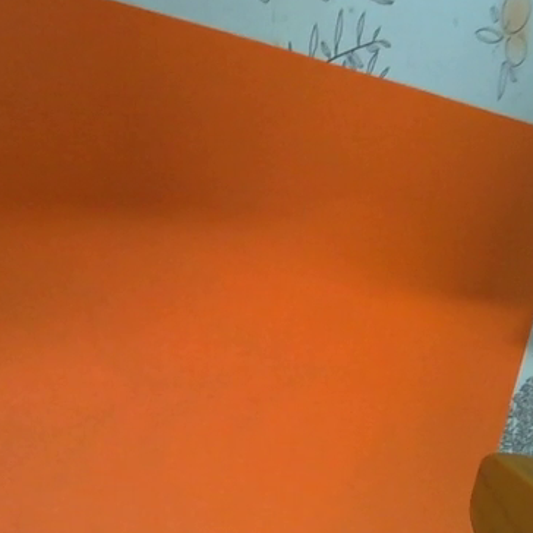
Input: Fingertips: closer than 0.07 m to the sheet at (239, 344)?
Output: Yes.
